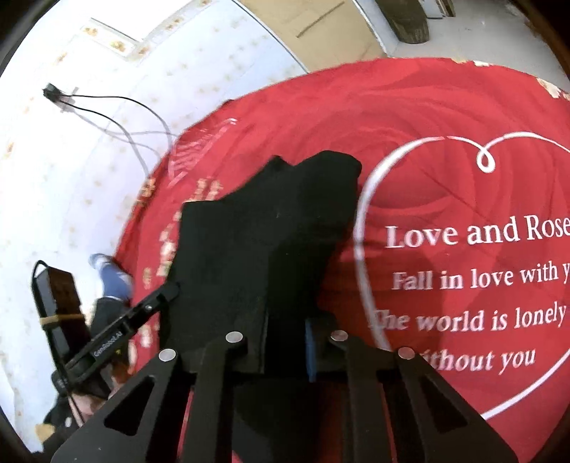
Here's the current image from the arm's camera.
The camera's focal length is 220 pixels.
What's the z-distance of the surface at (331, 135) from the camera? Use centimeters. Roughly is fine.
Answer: roughly 19 centimeters
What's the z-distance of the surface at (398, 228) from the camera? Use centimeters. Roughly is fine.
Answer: roughly 12 centimeters
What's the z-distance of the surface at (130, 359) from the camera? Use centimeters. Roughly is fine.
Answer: roughly 33 centimeters
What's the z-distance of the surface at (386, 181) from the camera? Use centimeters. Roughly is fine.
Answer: roughly 14 centimeters
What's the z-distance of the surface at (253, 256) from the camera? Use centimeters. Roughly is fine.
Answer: roughly 17 centimeters
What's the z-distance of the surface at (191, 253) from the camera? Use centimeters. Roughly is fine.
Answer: roughly 21 centimeters
